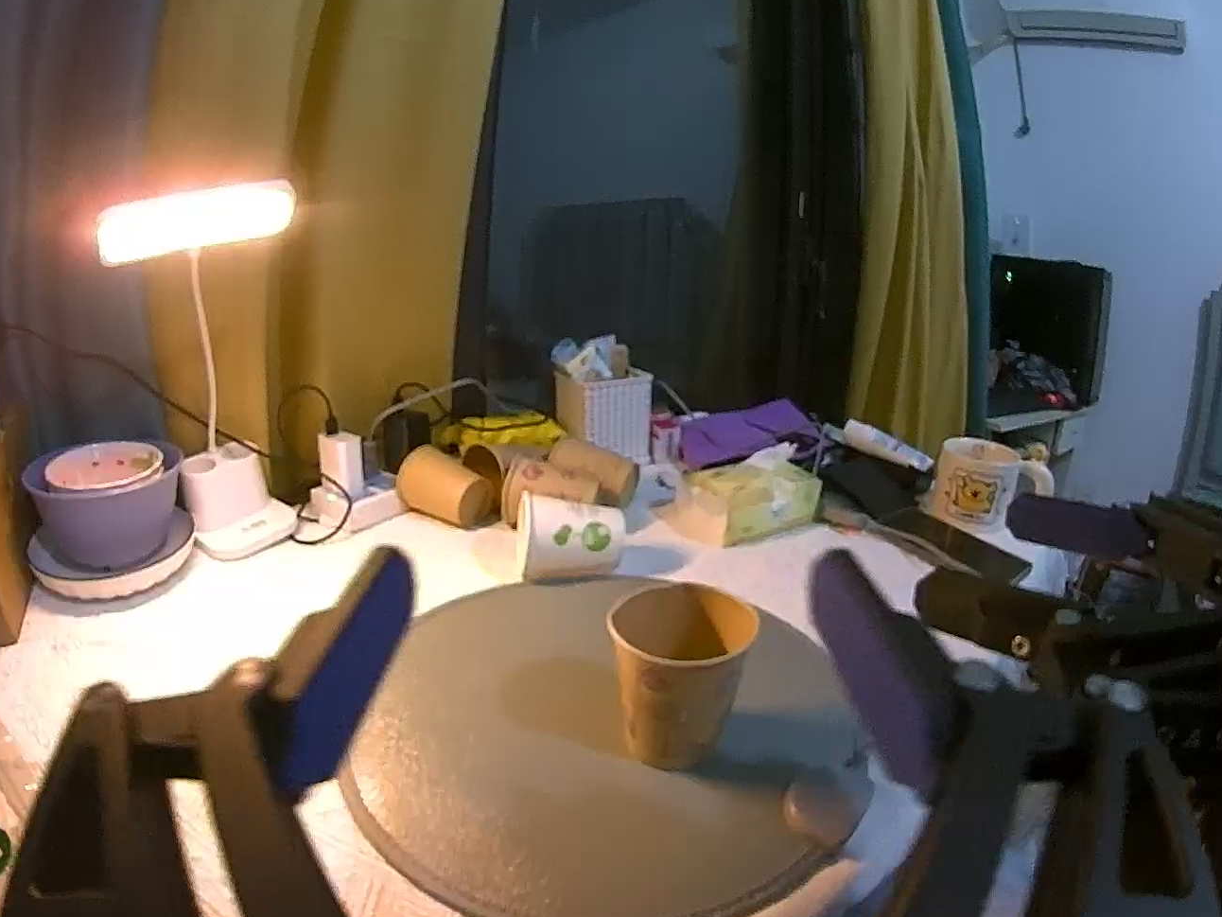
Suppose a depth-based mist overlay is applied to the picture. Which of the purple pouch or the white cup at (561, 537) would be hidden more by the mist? the purple pouch
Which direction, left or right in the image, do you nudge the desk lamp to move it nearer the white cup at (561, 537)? right
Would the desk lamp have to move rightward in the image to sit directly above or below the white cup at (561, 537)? yes
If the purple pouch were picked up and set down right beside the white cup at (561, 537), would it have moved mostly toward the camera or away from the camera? toward the camera
